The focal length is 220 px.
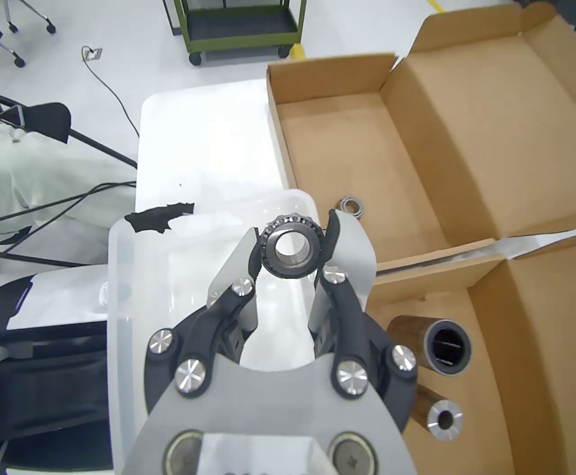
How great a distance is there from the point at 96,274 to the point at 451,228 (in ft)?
2.401

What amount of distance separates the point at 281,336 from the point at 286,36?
4.673ft

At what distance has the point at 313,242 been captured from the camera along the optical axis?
120 mm

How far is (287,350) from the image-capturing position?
0.825 ft

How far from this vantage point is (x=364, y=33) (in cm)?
128.7

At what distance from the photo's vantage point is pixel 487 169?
246 millimetres

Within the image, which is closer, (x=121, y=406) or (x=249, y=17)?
(x=121, y=406)

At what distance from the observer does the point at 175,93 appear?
37.1cm

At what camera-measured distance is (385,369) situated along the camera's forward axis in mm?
64

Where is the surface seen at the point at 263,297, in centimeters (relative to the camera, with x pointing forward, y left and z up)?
(26.9, 2.4, -8.5)

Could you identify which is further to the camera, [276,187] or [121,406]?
[276,187]

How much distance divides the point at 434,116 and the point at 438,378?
0.335 metres

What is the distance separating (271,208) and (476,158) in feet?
0.870

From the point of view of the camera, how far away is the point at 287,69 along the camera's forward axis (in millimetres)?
309

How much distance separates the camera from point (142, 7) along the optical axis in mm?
1357

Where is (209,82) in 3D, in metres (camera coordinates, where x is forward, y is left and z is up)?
(1.142, 0.400, 0.806)

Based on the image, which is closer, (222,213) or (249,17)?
(222,213)
